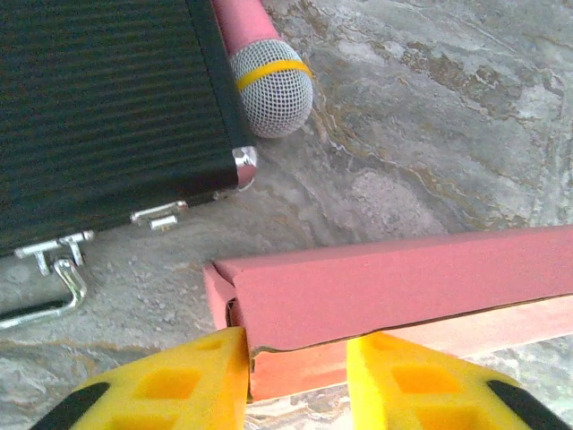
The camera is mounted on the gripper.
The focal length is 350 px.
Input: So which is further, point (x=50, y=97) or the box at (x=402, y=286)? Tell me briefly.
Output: My answer is point (x=50, y=97).
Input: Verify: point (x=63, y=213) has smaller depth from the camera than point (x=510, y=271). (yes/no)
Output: No
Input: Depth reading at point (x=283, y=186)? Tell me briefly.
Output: That's 237 mm.
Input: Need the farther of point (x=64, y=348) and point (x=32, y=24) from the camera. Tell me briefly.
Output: Point (x=64, y=348) is more distant.
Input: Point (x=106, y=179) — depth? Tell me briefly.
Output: 148 mm.
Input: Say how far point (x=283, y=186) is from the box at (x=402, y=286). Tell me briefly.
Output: approx 141 mm
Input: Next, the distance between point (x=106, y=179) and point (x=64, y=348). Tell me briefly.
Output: That's roughly 108 mm.
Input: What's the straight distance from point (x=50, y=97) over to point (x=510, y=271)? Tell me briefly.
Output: Close to 192 mm.
